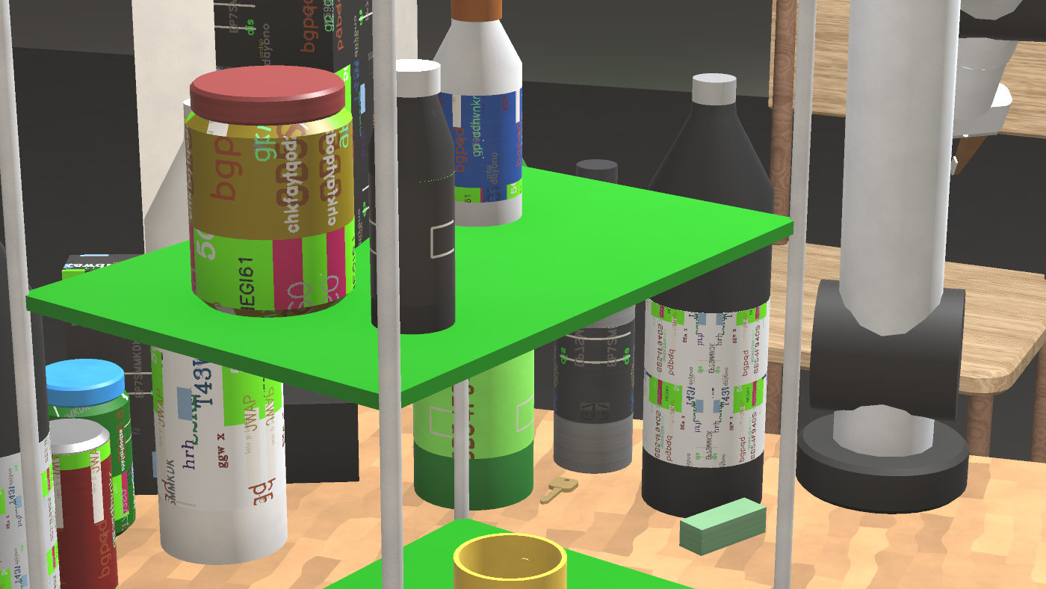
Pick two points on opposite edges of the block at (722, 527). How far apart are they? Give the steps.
Actual span ~ 2.7 cm
Opposite edges: (716, 508), (729, 545)
Apparent span = sqrt((729 - 716)**2 + (545 - 508)**2) = 39 px
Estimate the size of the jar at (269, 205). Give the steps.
Actual span ~ 13.5 cm
Opposite edges: (267, 65), (272, 317)
Apparent span = sqrt((272 - 267)**2 + (317 - 65)**2) = 252 px
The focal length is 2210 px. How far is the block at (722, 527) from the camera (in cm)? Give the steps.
Depth = focal length * actual span / apparent span = 2210 * 2.7 / 39 = 153.0 cm
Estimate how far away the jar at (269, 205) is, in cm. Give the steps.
Depth = focal length * actual span / apparent span = 2210 * 13.5 / 252 = 118.4 cm
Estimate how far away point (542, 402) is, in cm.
373.3
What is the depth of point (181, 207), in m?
1.434
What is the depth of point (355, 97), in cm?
124.3
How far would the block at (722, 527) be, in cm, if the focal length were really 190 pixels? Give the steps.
Depth = focal length * actual span / apparent span = 190 * 2.7 / 39 = 13.2 cm
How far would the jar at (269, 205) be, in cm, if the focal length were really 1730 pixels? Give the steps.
Depth = focal length * actual span / apparent span = 1730 * 13.5 / 252 = 92.7 cm
